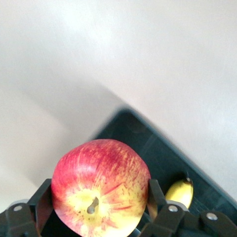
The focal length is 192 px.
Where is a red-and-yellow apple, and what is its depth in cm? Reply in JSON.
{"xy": [99, 187], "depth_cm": 12.2}
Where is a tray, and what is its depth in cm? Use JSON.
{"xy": [151, 143], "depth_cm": 33.4}
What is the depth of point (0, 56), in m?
0.368
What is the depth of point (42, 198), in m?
0.128
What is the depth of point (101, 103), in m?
0.342
